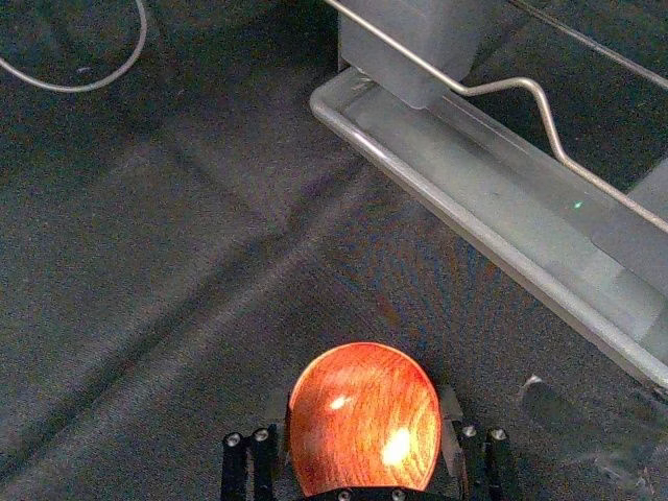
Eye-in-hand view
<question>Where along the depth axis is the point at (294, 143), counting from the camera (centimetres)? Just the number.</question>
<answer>25</answer>
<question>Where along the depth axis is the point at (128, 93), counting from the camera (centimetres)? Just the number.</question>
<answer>27</answer>
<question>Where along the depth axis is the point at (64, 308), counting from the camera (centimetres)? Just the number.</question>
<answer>21</answer>
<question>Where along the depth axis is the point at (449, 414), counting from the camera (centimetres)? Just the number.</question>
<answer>14</answer>
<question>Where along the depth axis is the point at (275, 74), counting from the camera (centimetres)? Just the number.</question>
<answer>27</answer>
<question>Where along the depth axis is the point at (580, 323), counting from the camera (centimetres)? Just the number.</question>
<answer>19</answer>
